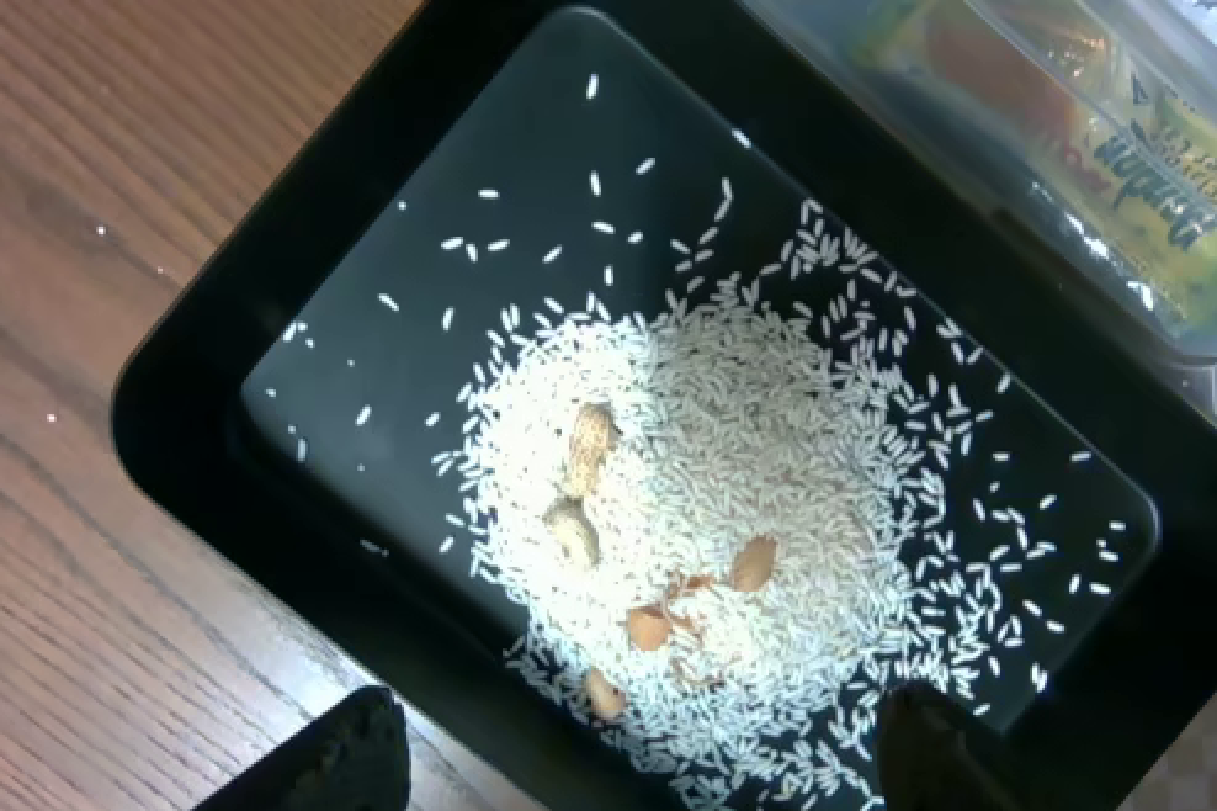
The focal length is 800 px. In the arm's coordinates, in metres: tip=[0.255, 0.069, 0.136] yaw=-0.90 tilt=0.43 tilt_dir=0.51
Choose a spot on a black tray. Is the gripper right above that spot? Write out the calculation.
Black tray: pixel (326, 242)
Where the gripper would land: (596, 544)
Error right in the picture ≈ -0.077 m
Error up in the picture ≈ 0.085 m
Picture right, in the arm's axes = (cos(yaw), sin(yaw)) = (cos(-0.90), sin(-0.90)) = (0.622, -0.783)
Picture up, in the arm's axes = (-sin(yaw), cos(yaw)) = (0.783, 0.622)
Move = error right · picture right + error up · picture up = -0.077 · (0.622, -0.783) + 0.085 · (0.783, 0.622) = (0.019, 0.113) m
New position = tip + move = (0.255, 0.069) + (0.019, 0.113) = (0.274, 0.182) m
Distance to move = √(0.019² + 0.113²) = 0.115 m
Lined up (within 0.02 m)? 0.115 ≥ 0.02, so no
